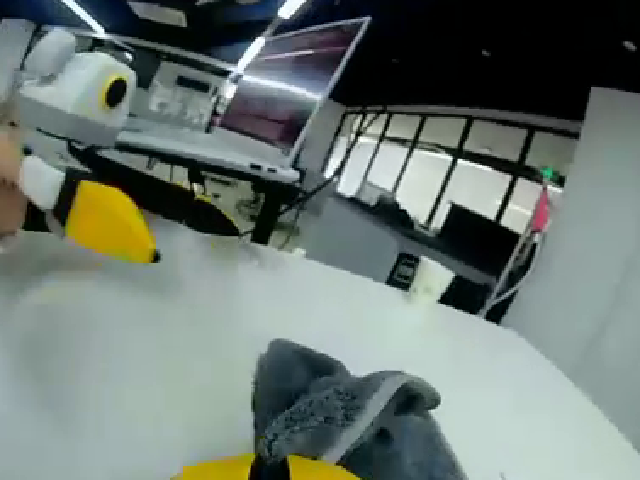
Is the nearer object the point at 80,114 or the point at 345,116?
the point at 80,114

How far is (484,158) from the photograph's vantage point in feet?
12.84

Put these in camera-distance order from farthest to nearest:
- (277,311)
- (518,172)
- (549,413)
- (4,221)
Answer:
(518,172), (549,413), (277,311), (4,221)

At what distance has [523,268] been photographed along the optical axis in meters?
2.34

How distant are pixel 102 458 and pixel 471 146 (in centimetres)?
468.9

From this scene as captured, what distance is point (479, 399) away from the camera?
376mm

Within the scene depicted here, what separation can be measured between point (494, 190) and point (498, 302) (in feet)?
5.42

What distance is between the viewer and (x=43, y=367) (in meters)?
0.15

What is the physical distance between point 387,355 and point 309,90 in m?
0.35

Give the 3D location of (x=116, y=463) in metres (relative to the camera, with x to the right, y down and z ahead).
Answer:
(-0.092, 0.103, 0.123)

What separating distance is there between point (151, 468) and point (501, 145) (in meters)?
4.38

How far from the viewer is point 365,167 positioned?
618.9 cm

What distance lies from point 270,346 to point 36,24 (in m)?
7.31

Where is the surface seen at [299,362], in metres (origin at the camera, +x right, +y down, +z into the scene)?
(-0.014, 0.091, 0.258)

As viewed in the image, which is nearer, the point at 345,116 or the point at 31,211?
the point at 31,211

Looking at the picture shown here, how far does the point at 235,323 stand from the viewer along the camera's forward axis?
1.024 ft

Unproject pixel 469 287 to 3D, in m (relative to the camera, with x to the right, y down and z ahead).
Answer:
(1.122, 0.315, 2.507)

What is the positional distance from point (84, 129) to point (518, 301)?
2787 millimetres

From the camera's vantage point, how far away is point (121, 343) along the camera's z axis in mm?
210

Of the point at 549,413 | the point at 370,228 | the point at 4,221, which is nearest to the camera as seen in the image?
the point at 4,221

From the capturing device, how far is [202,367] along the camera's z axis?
0.23 m

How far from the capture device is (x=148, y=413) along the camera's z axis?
16.6 centimetres

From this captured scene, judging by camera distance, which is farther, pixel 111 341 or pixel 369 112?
pixel 369 112
